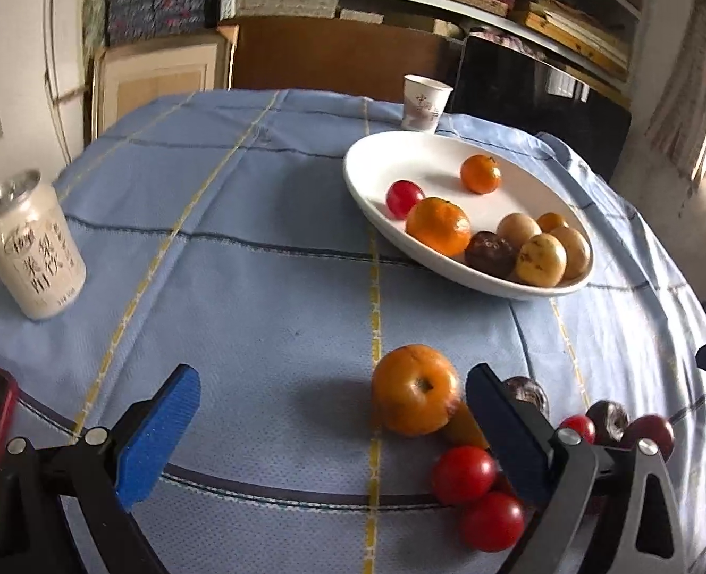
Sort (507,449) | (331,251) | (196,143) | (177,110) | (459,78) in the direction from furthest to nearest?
1. (459,78)
2. (177,110)
3. (196,143)
4. (331,251)
5. (507,449)

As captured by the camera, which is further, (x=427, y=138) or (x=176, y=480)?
(x=427, y=138)

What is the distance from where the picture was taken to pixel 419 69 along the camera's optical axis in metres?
1.05

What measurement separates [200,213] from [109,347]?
0.14 m

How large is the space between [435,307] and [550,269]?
8.9 centimetres

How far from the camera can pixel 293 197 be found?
0.920 ft

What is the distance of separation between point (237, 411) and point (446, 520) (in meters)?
0.12

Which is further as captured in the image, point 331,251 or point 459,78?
point 459,78

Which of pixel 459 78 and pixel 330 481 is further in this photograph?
pixel 459 78

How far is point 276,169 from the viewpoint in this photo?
0.31m

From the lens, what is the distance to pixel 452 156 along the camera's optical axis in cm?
36.3

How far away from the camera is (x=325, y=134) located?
1.295 feet

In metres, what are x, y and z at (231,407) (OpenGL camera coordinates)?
(-0.061, -0.062, -0.150)

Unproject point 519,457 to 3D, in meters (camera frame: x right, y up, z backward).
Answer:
(0.047, -0.048, -0.074)

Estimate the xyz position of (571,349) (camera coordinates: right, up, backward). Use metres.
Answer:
(0.171, -0.049, -0.211)

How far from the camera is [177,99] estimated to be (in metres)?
0.45

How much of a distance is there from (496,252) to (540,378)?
3.79 inches

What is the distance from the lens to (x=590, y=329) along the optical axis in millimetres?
229

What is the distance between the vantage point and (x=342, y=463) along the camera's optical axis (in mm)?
140

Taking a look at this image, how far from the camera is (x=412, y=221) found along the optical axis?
0.714 feet

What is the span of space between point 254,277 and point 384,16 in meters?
1.34

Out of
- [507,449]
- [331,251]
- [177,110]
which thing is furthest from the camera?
[177,110]

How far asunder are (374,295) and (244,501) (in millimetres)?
147
